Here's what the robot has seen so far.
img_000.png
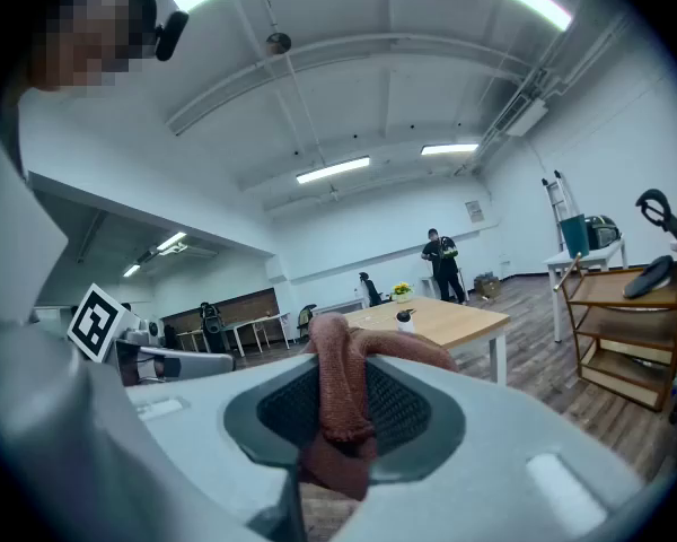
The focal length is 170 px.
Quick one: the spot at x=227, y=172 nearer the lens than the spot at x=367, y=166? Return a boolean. True
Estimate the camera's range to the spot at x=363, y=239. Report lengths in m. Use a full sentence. The spot at x=363, y=239 lies at roughly 3.82 m from the camera.
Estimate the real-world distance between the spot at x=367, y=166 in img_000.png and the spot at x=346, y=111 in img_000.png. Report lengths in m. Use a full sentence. The distance separating the spot at x=367, y=166 in img_000.png and the spot at x=346, y=111 in img_000.png is roughly 1.35 m.
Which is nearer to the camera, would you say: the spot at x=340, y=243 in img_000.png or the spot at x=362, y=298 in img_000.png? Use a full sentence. Comparing how far the spot at x=340, y=243 in img_000.png and the spot at x=362, y=298 in img_000.png are from the camera, the nearer is the spot at x=362, y=298 in img_000.png.
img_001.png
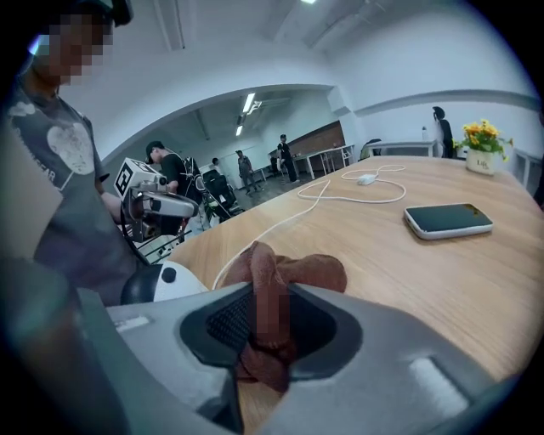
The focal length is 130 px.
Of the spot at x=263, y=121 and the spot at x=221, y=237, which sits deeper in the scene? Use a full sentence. Of the spot at x=263, y=121 and the spot at x=221, y=237, the more distant from the viewpoint is the spot at x=263, y=121.
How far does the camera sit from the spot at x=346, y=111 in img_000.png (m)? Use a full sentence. From where the picture was taken, the spot at x=346, y=111 in img_000.png is about 2.00 m away.
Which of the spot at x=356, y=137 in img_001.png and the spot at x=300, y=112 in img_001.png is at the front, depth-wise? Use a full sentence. Of the spot at x=300, y=112 in img_001.png and the spot at x=356, y=137 in img_001.png, the one nearer the lens is the spot at x=356, y=137 in img_001.png.
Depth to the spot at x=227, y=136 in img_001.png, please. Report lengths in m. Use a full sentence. Measured from the camera, the spot at x=227, y=136 in img_001.png is 5.15 m away.
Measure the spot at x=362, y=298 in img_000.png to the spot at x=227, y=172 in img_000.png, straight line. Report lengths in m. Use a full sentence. The segment joining the spot at x=362, y=298 in img_000.png and the spot at x=227, y=172 in img_000.png has a length of 3.29 m.
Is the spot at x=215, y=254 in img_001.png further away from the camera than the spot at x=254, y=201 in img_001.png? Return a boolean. False
